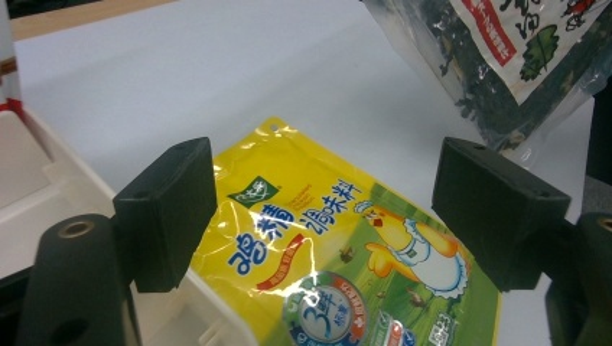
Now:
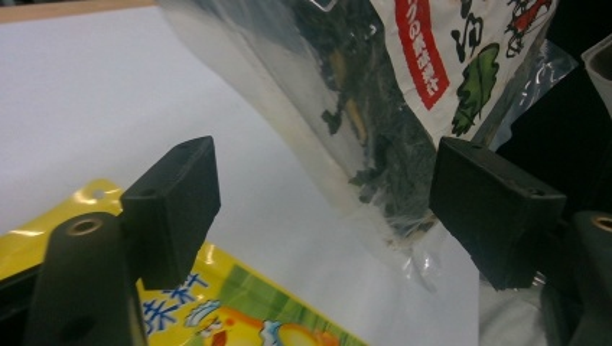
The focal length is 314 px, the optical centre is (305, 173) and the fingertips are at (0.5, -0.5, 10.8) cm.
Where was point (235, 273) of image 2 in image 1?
[376, 188]
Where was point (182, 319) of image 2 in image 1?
[351, 208]
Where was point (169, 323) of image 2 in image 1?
[343, 209]
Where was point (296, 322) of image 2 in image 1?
[425, 223]
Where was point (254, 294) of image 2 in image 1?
[392, 203]
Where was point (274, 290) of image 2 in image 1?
[406, 203]
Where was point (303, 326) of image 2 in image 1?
[431, 226]
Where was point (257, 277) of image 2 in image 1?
[392, 193]
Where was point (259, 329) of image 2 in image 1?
[402, 221]
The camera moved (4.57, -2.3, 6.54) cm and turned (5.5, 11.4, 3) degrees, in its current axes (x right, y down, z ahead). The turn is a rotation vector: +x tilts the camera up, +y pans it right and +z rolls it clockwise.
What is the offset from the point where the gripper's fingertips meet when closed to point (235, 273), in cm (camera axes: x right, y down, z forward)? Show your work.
In image 1: (376, 188)
Lens distortion: small
Without the rotation = (376, 188) rotated by (-5.5, -11.4, -3) degrees = (314, 216)
Parallax in x = 314 − 235 = 79 px
Pixels from centre = 314 − 305 = 9 px
Depth = (focal length × move right − pixels from centre × move ahead) / parallax = (314 × 4.57 − 9 × 6.54) / 79 = (1434.98 − 58.86) / 79 = 1376.12 / 79 = 17.4 cm
Right of the camera = (x − centre x) × depth / focal length = (235 − 305) × 17.4 / 314 = -3.9 cm
Down from the camera = (y − centre y) × depth / focal length = (273 − 173) × 17.4 / 314 = 5.5 cm
Offset = (right, down, depth) − fingertips = (-3.9, 5.5, 17.4) − (0.5, -0.5, 10.8) = (-4.4, 6.0, 6.6) cm
If I closed now, would that point be between the fingertips? no
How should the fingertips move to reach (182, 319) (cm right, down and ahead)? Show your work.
In image 1: (351, 208)
Lens distortion: small
Without the rotation = (351, 208) rotated by (-5.5, -11.4, -3) degrees = (291, 238)
Parallax in x = 291 − 182 = 109 px
Pixels from centre = 291 − 305 = -14 px
Depth = (focal length × move right − pixels from centre × move ahead) / parallax = (314 × 4.57 − (-14) × 6.54) / 109 = (1434.98 − (-91.56)) / 109 = 1526.54 / 109 = 14.0 cm
Right of the camera = (x − centre x) × depth / focal length = (182 − 305) × 14.0 / 314 = -5.5 cm
Down from the camera = (y − centre y) × depth / focal length = (319 − 173) × 14.0 / 314 = 6.5 cm
Offset = (right, down, depth) − fingertips = (-5.5, 6.5, 14.0) − (0.5, -0.5, 10.8) = (-6.0, 7.0, 3.2) cm
If I closed now, would that point be between the fingertips? no
